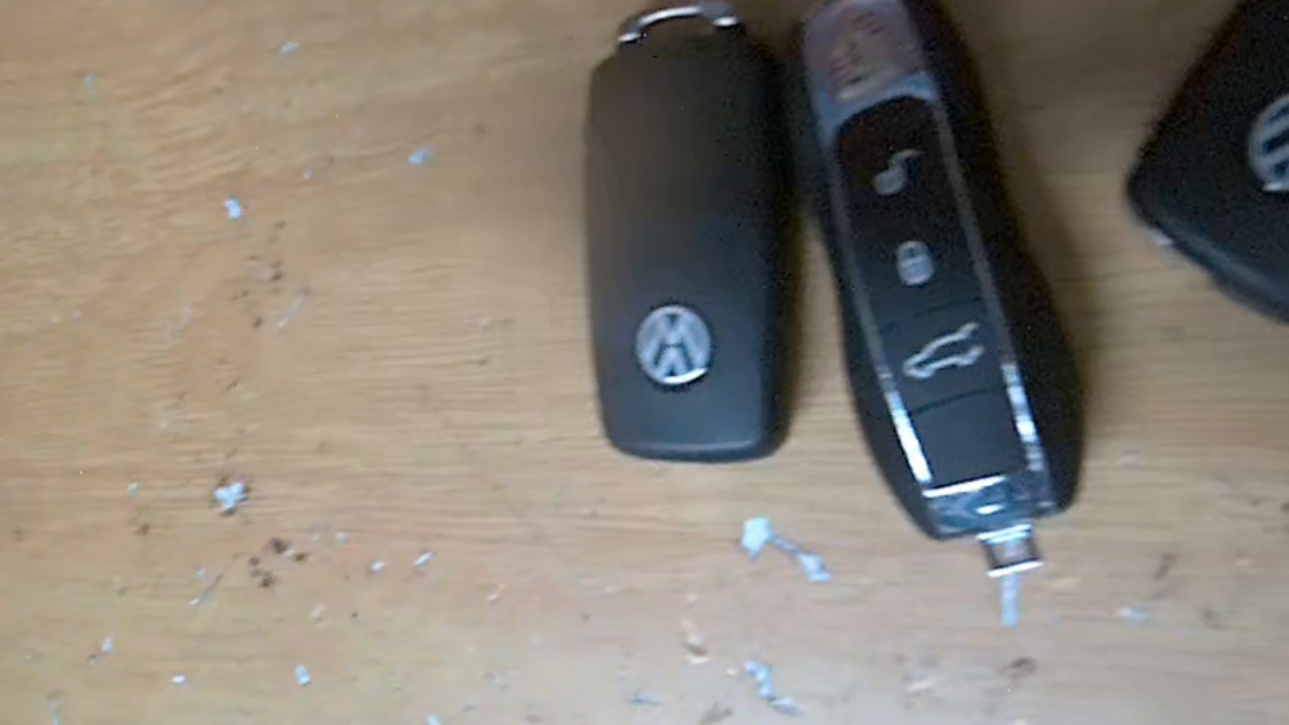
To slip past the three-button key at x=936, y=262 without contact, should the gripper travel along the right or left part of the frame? Left
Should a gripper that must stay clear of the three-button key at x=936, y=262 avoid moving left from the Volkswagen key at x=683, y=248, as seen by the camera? No
